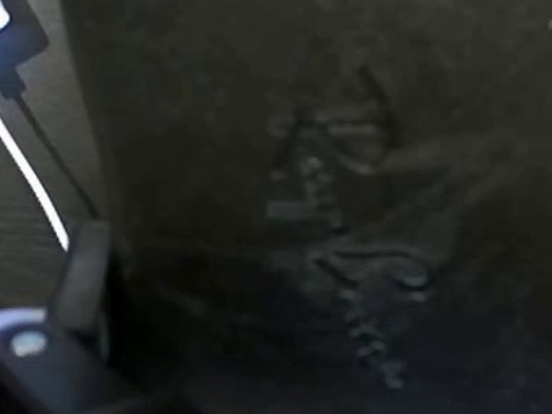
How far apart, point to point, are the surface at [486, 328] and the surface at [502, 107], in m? 0.030 m or so.
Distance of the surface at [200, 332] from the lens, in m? The depth is 0.137 m.
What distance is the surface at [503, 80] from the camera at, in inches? Around 5.0 in.
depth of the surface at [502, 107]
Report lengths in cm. 12.8 cm or so.
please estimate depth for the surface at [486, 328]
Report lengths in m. 0.137 m from the camera.
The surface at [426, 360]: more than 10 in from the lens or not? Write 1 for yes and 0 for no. 0
